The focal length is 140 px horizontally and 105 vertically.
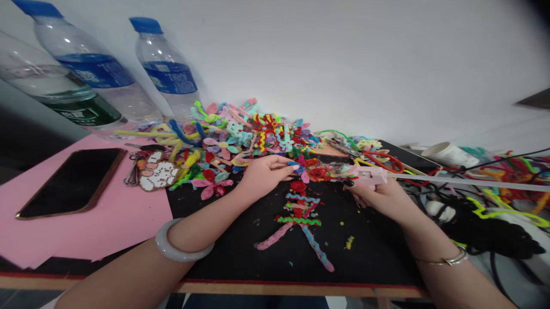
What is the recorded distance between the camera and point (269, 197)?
0.255 metres

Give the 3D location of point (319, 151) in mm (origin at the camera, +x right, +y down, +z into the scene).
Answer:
(117, -12, 358)

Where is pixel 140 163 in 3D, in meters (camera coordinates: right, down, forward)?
(-0.244, 0.022, 0.247)

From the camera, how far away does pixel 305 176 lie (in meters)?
0.256

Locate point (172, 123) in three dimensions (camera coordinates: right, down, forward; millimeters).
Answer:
(-160, -66, 212)

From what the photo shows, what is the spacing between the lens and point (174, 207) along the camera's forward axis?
8.72 inches

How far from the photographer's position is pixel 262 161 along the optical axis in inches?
9.03

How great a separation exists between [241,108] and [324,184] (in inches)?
11.23

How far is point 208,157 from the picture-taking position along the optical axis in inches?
10.29

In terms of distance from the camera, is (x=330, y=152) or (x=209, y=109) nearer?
(x=209, y=109)

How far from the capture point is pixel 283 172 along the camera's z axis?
0.230m

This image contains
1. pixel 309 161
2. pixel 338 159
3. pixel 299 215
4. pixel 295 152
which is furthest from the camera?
pixel 338 159

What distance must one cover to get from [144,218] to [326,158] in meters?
0.376

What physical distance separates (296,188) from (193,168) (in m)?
0.201

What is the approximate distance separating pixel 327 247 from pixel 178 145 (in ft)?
1.123

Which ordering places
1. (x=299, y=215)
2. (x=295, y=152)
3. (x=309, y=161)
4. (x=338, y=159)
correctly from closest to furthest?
(x=299, y=215) → (x=309, y=161) → (x=295, y=152) → (x=338, y=159)

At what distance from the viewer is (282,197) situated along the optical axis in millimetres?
257

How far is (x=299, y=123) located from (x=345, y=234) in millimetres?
319

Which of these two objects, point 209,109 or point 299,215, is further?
point 209,109

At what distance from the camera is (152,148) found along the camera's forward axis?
0.961 ft

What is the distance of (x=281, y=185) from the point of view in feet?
0.898

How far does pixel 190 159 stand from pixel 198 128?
0.256 ft

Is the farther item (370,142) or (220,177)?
(370,142)
